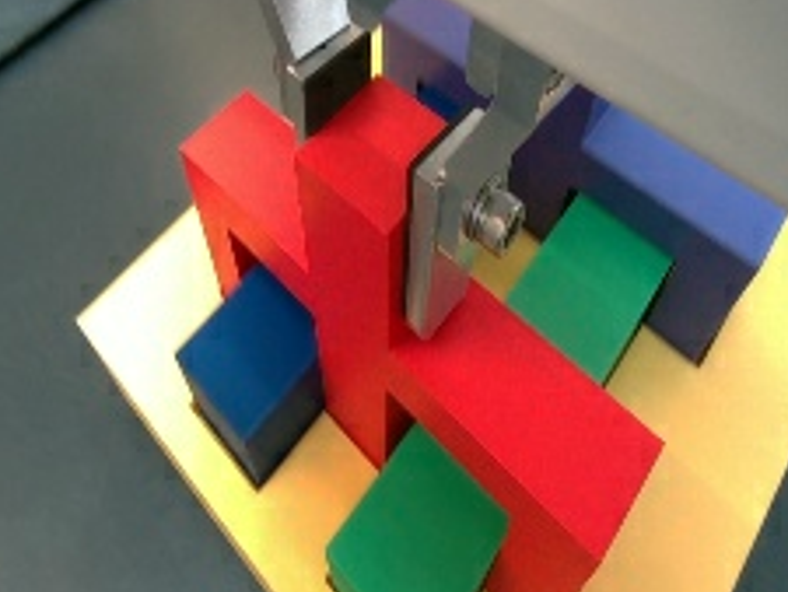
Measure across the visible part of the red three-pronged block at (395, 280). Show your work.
Physical size ≈ 16.3 cm
Endpoints: (240, 99), (615, 535)
Size in the image = √((615 - 240)² + (535 - 99)²) = 575 px
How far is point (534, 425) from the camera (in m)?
0.142
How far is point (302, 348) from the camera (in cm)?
18.2
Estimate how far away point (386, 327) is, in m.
0.146
